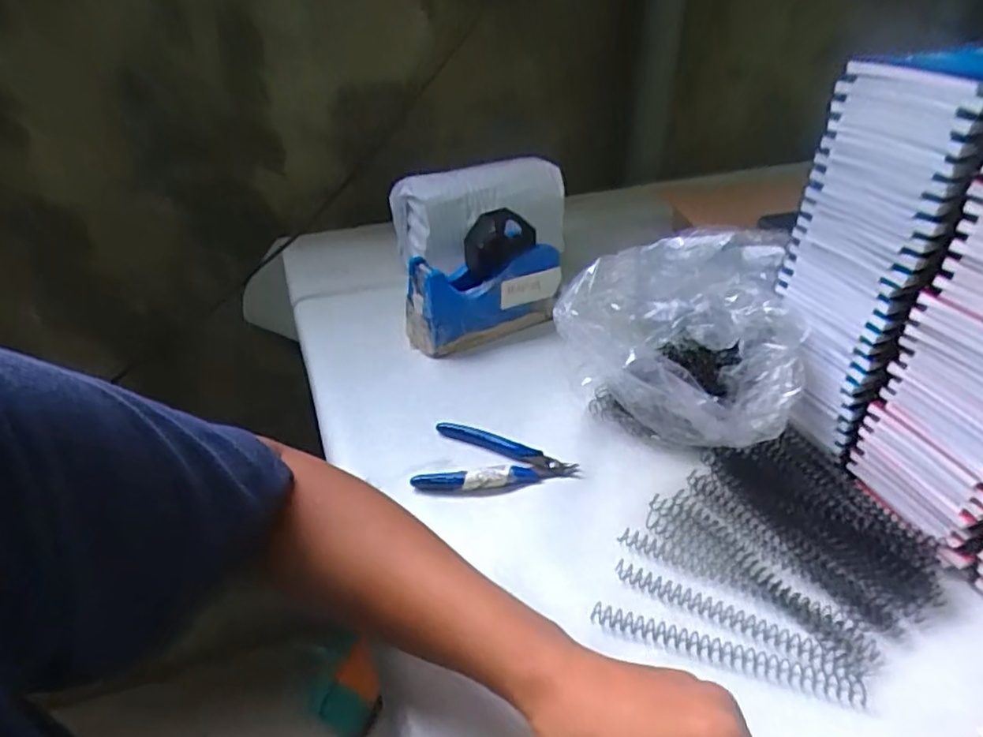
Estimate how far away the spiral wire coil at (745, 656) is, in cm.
37.5
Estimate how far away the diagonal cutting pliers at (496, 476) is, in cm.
49.7
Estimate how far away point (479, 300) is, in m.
0.599
